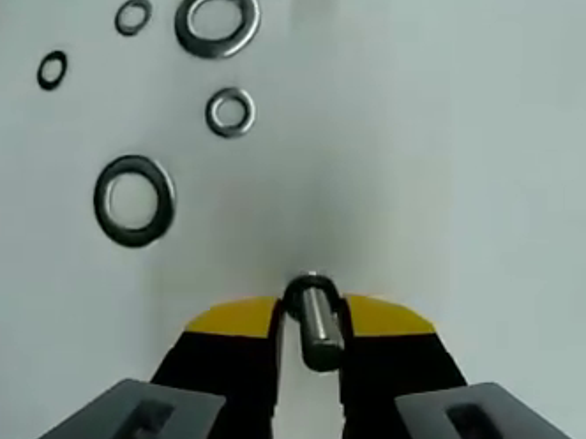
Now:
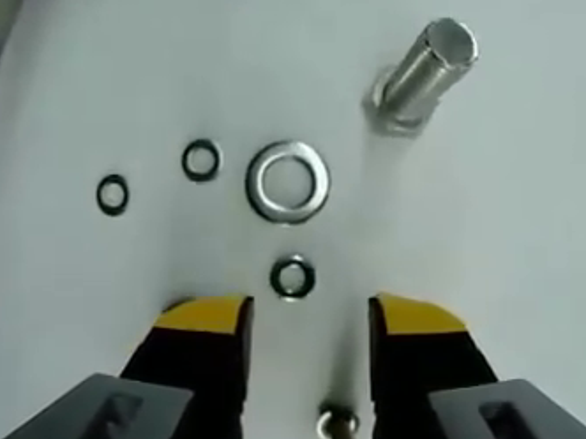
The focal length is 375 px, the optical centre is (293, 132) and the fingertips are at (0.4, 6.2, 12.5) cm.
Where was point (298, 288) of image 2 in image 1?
[235, 122]
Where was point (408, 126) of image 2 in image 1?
out of view
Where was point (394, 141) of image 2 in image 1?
out of view
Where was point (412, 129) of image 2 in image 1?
out of view
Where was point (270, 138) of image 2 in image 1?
out of view
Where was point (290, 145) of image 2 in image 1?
out of view
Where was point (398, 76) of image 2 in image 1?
out of view
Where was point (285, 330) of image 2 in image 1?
[223, 176]
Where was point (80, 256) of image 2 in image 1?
[24, 139]
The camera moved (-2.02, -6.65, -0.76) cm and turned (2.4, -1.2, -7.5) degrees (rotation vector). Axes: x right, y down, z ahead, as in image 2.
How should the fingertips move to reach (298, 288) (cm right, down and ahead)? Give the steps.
Same point in image 1: (235, 122)
Lens distortion: small
Without the rotation = (235, 122) rotated by (-2.4, 1.2, 7.5) degrees = (244, 131)
Parallax in y = 131 - 288 = -157 px
Pixels from centre = 131 - 132 = -1 px
Depth = (focal length × move down - pixels from centre × move ahead) / parallax = (375 × (-6.65) - (-1) × (-0.76)) / (-157) = (-2493.75 - 0.76) / (-157) = -2494.51 / (-157) = 15.9 cm
Right of the camera ≈ 0.2 cm
Down from the camera ≈ 7.1 cm
From the fingertips = (right, down, depth) - fingertips = (0.2, 7.1, 15.9) - (0.4, 6.2, 12.5) = (-0.2, 0.9, 3.4) cm
If I closed now, would that point be between the fingertips? no
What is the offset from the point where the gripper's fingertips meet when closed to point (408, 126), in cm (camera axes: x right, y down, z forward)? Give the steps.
Same point in image 1: out of view, so can't triangulate
Depth ≈ 15.5 cm
Right of the camera ≈ 4.9 cm
Down from the camera ≈ -0.3 cm
From the fingertips = (right, down, depth) - fingertips = (4.9, -0.3, 15.5) - (0.4, 6.2, 12.5) = (4.5, -6.5, 3.0) cm
If I closed now, would that point be between the fingertips? no
